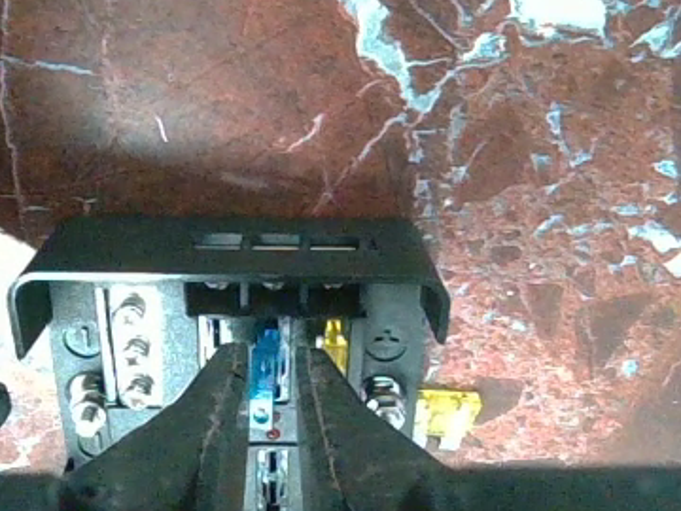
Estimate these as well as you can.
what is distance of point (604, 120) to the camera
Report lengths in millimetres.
It's 168 mm away.
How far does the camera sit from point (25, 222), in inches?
I'd say 6.6 in.
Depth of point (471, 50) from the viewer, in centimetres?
Looks like 16.0 cm.
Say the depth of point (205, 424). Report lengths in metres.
About 0.096 m.
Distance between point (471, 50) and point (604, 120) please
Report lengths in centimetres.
~3.4 cm
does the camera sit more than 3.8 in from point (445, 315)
Yes
